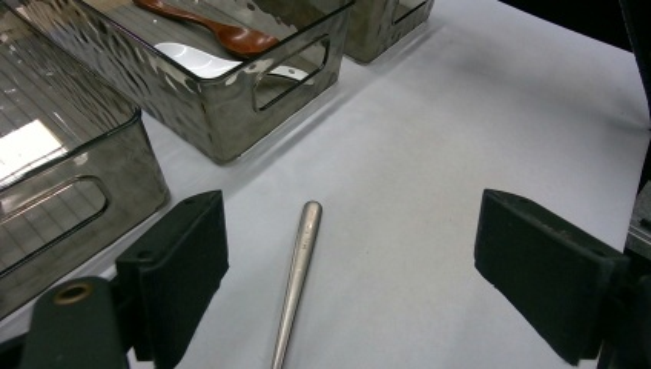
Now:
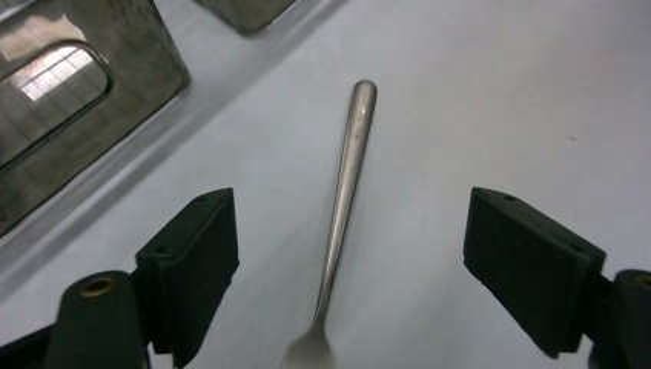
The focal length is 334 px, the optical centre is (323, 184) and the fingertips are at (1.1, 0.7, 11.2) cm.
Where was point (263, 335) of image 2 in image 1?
out of view
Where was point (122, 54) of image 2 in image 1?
[121, 183]
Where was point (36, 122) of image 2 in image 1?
[35, 238]
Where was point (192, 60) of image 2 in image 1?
[174, 183]
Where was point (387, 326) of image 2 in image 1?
out of view
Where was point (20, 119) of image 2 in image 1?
[25, 235]
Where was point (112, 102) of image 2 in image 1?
[104, 218]
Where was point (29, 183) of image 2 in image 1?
[16, 287]
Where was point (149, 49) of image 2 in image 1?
[143, 178]
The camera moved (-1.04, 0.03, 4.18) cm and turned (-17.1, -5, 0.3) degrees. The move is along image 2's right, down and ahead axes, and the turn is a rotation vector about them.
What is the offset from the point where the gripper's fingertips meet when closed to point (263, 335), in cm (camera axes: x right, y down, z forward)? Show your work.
Same point in image 1: out of view, so can't triangulate
Estimated depth ≈ 14.4 cm
Right of the camera = (x - centre x) × depth / focal length = (263 - 323) × 14.4 / 334 = -2.6 cm
Down from the camera = (y - centre y) × depth / focal length = (335 - 184) × 14.4 / 334 = 6.5 cm
From the fingertips = (right, down, depth) - fingertips = (-2.6, 6.5, 14.4) - (1.1, 0.7, 11.2) = (-3.7, 5.8, 3.2) cm
Is that point where the fingertips would close? no
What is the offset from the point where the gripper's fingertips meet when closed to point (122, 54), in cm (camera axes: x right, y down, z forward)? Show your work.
Same point in image 1: (121, 183)
Lens distortion: small
With the camera's turn undone = (121, 183) rotated by (17.1, 5, -0.3) degrees = (151, 84)
Parallax in y = 84 - 54 = 30 px
Pixels from centre = 84 - 184 = -100 px
Depth = (focal length × move down - pixels from centre × move ahead) / parallax = (334 × 0.03 - (-100) × 4.18) / 30 = (10.02 - (-418)) / 30 = 428.02 / 30 = 14.3 cm
Right of the camera = (x - centre x) × depth / focal length = (122 - 323) × 14.3 / 334 = -8.6 cm
Down from the camera = (y - centre y) × depth / focal length = (54 - 184) × 14.3 / 334 = -5.6 cm
From the fingertips = (right, down, depth) - fingertips = (-8.6, -5.6, 14.3) - (1.1, 0.7, 11.2) = (-9.7, -6.3, 3.1) cm
Is that point where the fingertips would close? no
